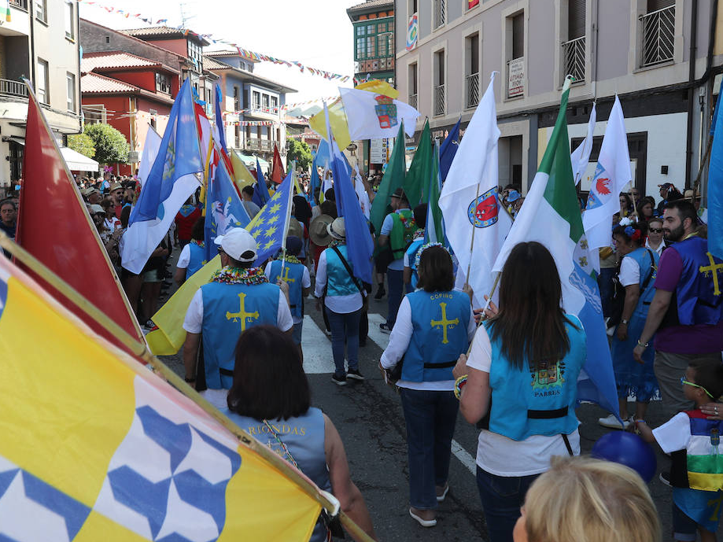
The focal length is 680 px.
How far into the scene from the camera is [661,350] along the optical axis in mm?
4875

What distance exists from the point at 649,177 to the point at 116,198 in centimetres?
1024

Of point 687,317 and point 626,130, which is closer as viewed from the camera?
point 687,317

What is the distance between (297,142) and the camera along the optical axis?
223 feet

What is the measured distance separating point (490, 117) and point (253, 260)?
78.9 inches

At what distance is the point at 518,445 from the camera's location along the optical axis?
2.84 metres

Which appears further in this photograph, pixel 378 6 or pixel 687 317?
pixel 378 6

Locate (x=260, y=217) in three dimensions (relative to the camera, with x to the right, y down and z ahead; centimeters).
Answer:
(-88, -46, 584)

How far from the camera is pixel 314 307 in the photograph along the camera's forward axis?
11.0m

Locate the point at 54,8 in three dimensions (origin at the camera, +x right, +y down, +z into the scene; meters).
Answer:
(-11.35, -9.73, 24.20)

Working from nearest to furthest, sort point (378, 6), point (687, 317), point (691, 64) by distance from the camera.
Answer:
point (687, 317) → point (691, 64) → point (378, 6)

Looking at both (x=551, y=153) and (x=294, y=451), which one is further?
(x=551, y=153)

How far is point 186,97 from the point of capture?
6.75m

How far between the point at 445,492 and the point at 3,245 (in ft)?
12.7

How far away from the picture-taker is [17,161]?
23.7 metres

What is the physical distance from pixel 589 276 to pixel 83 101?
37855 mm

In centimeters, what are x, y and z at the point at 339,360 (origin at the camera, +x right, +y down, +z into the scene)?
(-23, 89, 687)

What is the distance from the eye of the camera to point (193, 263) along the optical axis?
268 inches

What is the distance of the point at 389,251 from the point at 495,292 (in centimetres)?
542

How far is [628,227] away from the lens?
21.5ft

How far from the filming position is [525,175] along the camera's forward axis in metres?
19.0

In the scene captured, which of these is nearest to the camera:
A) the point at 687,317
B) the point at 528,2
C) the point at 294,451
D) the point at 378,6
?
the point at 294,451

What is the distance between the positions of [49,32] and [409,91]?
1377 centimetres
